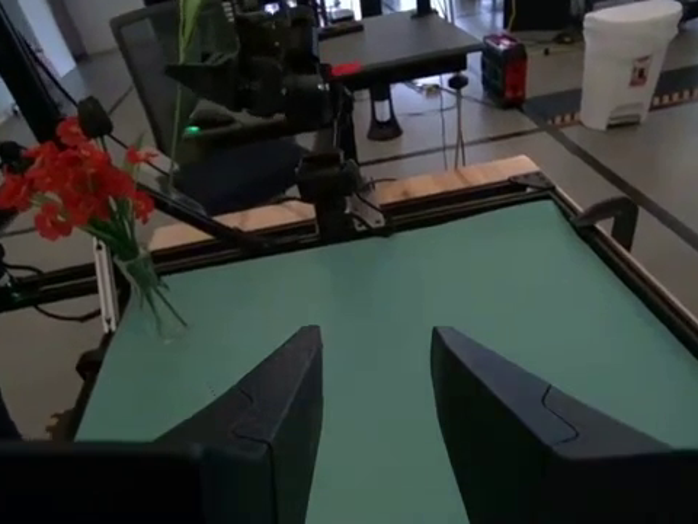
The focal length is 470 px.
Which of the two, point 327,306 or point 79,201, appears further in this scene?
point 327,306

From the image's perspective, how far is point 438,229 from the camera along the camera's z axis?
0.778 meters

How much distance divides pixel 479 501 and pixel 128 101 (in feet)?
16.548

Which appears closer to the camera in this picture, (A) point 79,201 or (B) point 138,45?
(A) point 79,201

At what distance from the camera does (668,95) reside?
3.054m

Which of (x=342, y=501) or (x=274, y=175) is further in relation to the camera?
(x=274, y=175)

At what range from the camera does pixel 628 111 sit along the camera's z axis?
109.93 inches

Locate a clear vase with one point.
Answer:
[138,299]

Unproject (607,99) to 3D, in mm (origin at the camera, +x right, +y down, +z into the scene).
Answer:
(1491, -937, 2754)

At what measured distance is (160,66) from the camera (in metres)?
1.711

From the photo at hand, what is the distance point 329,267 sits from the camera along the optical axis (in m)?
0.741

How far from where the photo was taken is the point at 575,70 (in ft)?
11.954

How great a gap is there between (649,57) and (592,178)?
31.92 inches

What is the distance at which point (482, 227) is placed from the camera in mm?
763

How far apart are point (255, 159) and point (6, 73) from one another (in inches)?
45.86

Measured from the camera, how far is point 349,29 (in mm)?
1481

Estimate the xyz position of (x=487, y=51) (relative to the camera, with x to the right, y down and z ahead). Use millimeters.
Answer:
(963, -1460, 3298)

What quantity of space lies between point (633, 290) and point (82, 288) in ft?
2.772
